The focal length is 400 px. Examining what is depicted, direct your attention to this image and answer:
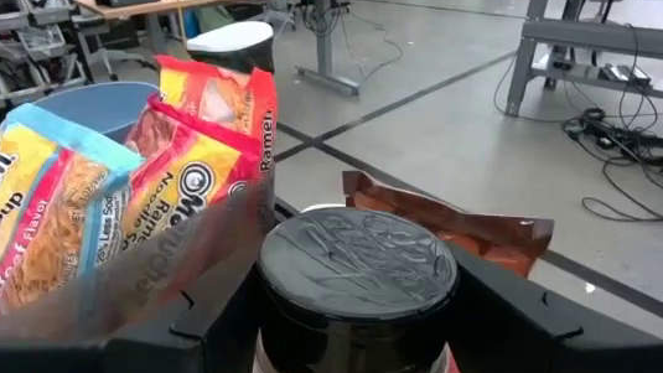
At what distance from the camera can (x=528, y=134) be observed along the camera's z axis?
88.41 inches

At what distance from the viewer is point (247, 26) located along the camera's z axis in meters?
2.071

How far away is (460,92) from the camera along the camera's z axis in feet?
9.189

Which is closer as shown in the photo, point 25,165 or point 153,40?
point 25,165

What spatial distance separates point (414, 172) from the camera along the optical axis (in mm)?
1976

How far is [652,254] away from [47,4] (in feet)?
8.355

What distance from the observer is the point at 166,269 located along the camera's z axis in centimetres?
21.6

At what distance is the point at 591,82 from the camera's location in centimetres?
219.4

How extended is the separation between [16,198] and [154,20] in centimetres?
222.3

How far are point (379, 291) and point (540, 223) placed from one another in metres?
0.086

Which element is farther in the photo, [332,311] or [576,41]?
[576,41]

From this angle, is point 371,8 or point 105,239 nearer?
point 105,239

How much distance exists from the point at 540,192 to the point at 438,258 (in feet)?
6.318

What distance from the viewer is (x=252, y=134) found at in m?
0.235

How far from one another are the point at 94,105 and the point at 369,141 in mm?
1888

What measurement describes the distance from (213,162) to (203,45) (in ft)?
6.011

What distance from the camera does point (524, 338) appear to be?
0.220ft

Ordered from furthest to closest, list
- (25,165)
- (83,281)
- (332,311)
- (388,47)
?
1. (388,47)
2. (25,165)
3. (83,281)
4. (332,311)

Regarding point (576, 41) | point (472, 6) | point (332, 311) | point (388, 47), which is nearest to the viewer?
point (332, 311)

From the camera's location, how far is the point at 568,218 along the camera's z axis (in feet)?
5.377

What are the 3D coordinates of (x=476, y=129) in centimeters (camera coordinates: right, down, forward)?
(81.8, -32.3, 232.2)

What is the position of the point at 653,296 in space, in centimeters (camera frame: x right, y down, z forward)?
(101.5, 34.9, 131.3)

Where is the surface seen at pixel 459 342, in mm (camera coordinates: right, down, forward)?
(28, 34, 89)
